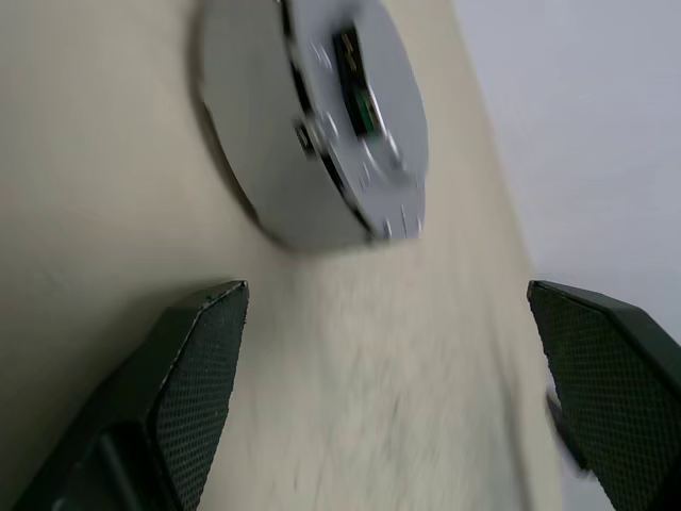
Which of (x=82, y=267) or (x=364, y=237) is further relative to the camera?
(x=364, y=237)

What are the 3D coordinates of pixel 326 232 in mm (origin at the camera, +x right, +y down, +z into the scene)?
(-3, -6, 108)

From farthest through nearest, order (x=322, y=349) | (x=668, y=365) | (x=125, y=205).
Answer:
(x=322, y=349) > (x=125, y=205) > (x=668, y=365)

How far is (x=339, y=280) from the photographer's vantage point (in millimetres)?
157

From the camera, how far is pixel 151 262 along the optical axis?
0.09m

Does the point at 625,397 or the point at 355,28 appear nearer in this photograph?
the point at 625,397

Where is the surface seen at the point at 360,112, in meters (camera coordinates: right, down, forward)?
(0.005, -0.033, 0.096)

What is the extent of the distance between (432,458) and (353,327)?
0.09m

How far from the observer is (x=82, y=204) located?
0.08 metres

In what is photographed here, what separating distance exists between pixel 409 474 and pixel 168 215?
146 mm

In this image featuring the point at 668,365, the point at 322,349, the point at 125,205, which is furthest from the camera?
the point at 322,349

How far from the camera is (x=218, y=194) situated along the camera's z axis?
0.11 meters

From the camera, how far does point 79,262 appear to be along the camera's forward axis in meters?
0.07

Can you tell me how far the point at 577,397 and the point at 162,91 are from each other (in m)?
0.11

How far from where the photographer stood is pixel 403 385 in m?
0.19

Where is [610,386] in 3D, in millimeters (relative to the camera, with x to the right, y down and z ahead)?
(46, 22, 71)

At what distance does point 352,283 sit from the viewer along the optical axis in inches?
6.47

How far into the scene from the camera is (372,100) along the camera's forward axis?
9.5 centimetres

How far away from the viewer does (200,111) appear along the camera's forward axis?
0.355 feet

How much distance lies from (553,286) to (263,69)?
0.270 ft

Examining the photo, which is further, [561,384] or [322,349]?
[322,349]

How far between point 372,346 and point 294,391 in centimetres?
5.6

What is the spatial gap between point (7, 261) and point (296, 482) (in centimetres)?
8.7
